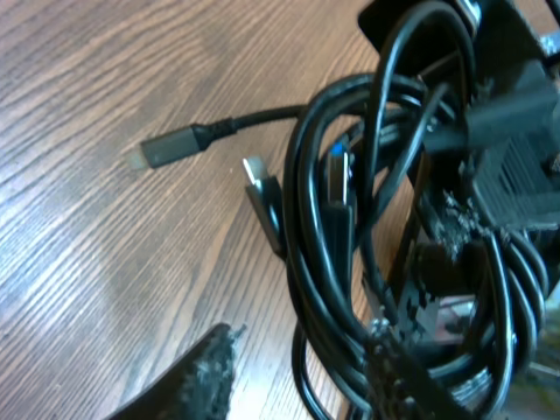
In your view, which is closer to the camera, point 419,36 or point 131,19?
point 419,36

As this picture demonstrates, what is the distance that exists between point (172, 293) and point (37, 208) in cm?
10.1

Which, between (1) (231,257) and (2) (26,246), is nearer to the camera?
(2) (26,246)

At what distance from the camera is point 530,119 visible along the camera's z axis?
128 mm

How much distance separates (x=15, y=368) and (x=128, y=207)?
114mm

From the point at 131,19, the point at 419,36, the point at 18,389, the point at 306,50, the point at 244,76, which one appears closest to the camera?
the point at 419,36

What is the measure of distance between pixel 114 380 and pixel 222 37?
0.980 feet

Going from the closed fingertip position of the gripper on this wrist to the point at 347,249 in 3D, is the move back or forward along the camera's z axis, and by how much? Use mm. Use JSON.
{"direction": "forward", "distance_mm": 21}

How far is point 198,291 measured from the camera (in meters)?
0.293

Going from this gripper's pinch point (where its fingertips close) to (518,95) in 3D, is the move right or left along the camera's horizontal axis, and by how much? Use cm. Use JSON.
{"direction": "right", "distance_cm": 7.9}

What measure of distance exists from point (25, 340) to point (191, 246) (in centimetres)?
11.6

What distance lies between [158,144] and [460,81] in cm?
12.5

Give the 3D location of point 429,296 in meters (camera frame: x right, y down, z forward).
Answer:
(0.164, 0.095, 0.403)

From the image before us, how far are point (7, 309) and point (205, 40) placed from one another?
0.260 meters

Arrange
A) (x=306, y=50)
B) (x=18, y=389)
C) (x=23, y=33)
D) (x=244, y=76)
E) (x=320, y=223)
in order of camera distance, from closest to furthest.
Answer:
(x=320, y=223), (x=18, y=389), (x=23, y=33), (x=244, y=76), (x=306, y=50)

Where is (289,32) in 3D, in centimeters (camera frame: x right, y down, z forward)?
(1.2, -19.9, 42.2)

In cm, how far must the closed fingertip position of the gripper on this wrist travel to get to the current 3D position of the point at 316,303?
1.9

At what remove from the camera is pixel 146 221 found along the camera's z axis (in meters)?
0.281

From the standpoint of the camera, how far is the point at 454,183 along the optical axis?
4.73 inches

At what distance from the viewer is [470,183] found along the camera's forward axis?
0.113m

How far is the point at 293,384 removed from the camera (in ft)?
1.067

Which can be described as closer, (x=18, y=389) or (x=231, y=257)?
(x=18, y=389)

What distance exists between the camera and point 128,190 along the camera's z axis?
27.9 cm

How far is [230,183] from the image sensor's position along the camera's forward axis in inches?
13.07

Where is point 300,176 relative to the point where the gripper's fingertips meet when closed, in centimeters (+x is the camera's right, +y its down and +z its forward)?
(0.1, -4.4, 1.9)

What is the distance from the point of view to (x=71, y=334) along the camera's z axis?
0.784 ft

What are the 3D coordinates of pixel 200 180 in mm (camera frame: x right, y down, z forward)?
(-65, -24, 315)
